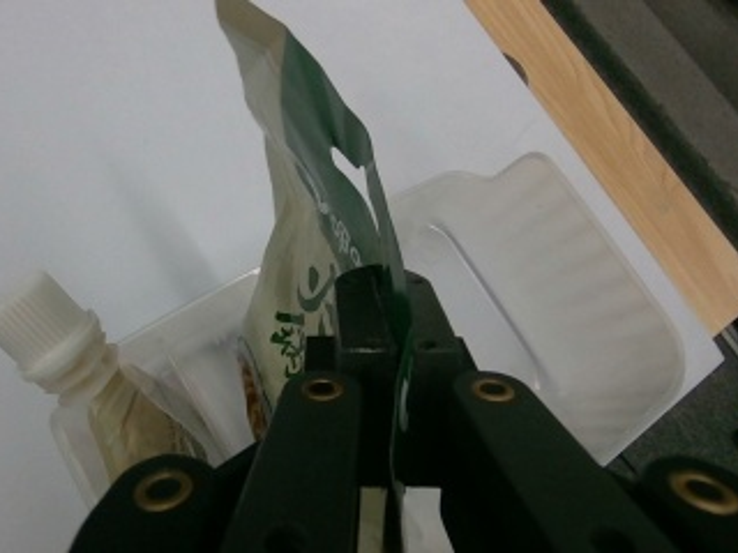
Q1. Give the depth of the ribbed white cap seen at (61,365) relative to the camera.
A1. 103 mm

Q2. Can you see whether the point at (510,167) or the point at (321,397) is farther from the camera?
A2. The point at (510,167)

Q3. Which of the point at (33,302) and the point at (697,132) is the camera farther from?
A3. The point at (697,132)

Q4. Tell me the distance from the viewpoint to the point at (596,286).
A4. 254 mm

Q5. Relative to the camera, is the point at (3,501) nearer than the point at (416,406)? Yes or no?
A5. No

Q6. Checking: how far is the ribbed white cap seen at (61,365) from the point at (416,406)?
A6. 77 mm

